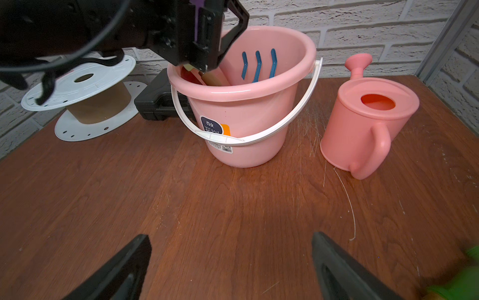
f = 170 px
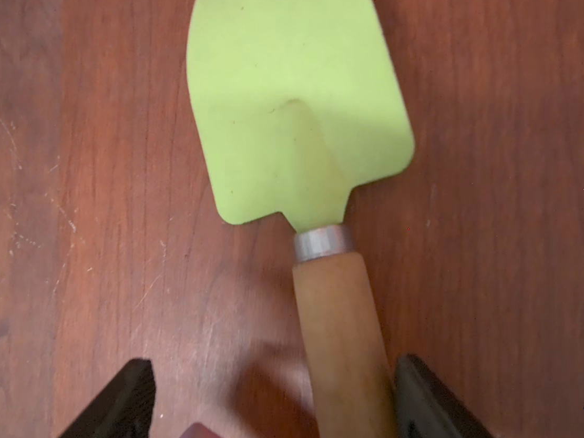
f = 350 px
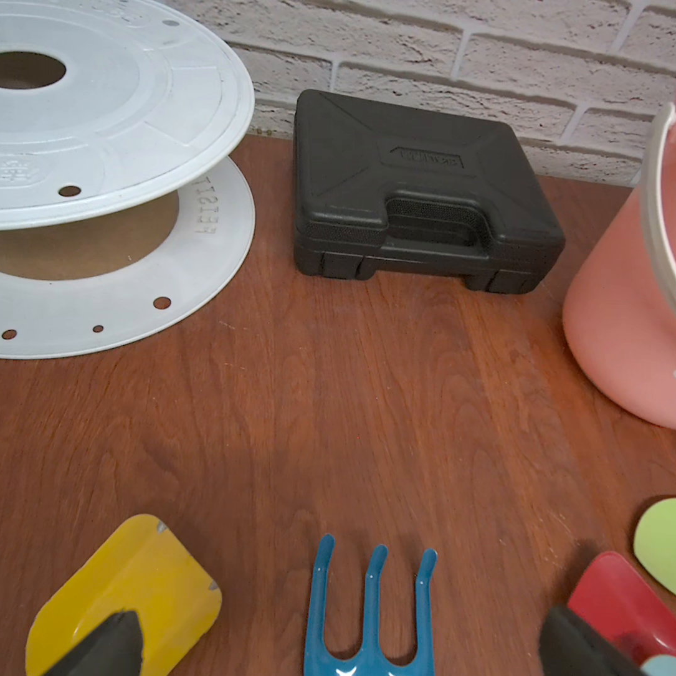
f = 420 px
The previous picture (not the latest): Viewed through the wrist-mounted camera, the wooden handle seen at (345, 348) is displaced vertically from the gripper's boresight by 0.5 inches up.
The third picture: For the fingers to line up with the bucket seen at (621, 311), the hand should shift 8.0 inches right.
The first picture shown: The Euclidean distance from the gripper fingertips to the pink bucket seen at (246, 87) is 5.4 inches.
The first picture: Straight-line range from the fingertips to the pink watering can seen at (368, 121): 9.3 inches.
